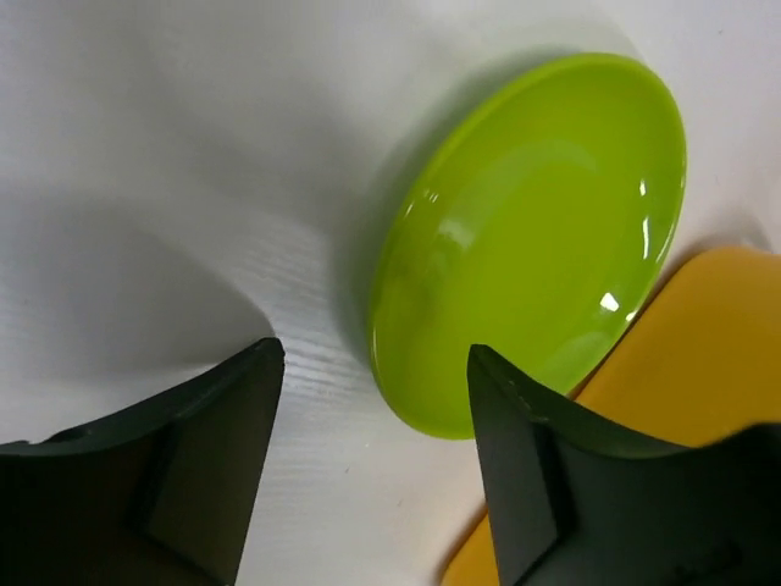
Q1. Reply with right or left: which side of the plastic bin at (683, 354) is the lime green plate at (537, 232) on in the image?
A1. Left

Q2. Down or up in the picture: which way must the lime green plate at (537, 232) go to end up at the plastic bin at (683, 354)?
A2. Down

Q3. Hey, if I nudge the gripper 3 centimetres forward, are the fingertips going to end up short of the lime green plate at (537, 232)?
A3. Yes

